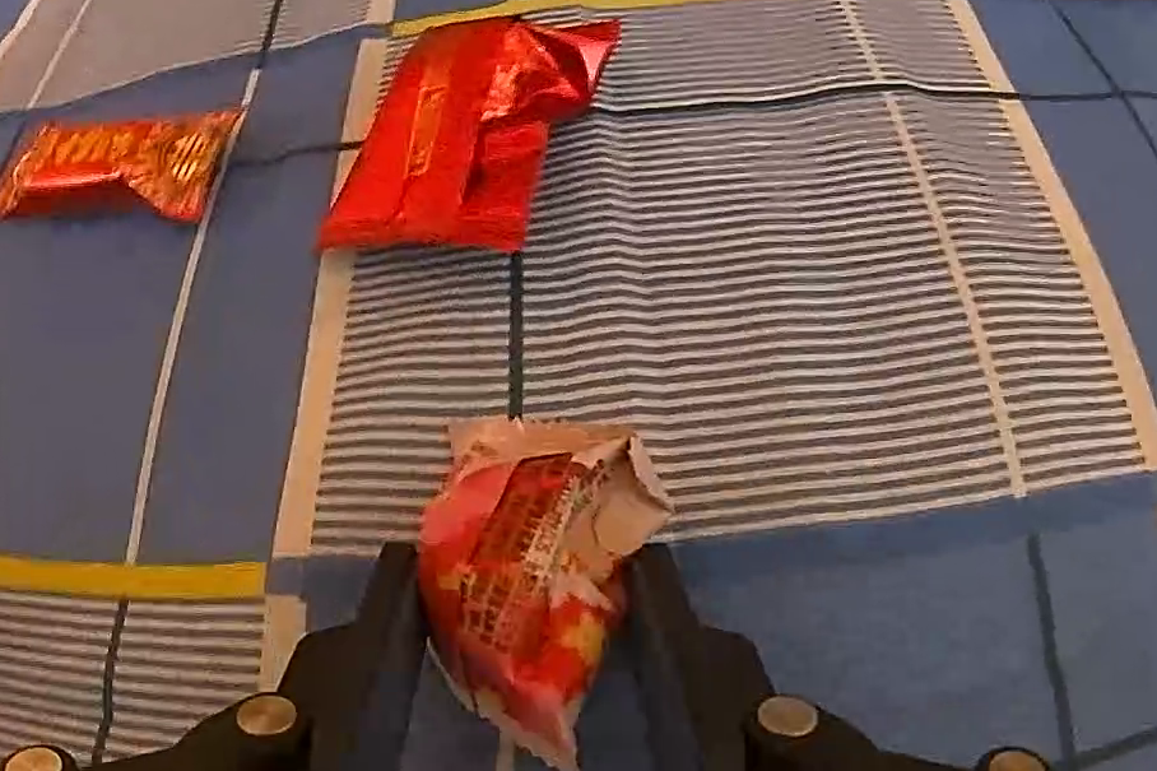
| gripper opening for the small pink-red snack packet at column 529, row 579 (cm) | 2.9 |
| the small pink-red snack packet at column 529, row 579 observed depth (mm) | 98 |
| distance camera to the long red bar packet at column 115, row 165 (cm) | 18.3 |
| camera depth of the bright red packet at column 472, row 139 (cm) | 16.3 |
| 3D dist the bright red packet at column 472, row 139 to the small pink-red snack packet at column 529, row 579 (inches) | 3.9 |
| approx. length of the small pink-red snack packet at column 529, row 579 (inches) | 1.7 |
